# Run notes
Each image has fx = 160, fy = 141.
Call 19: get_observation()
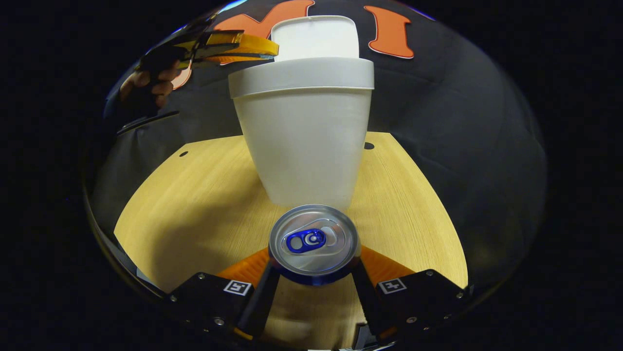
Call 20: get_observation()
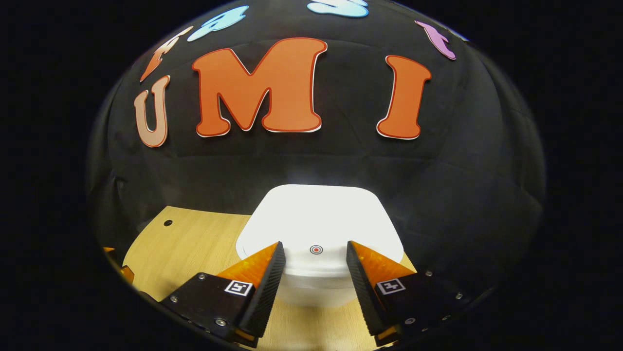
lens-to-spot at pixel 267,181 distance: 452 millimetres
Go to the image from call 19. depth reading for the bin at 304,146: 197 millimetres
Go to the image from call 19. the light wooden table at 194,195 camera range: 337 millimetres
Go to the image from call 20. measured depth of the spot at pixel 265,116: 323 millimetres
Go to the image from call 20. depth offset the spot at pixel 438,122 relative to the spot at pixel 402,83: 63 millimetres
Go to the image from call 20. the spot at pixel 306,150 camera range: 391 millimetres
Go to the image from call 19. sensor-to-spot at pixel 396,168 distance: 370 millimetres
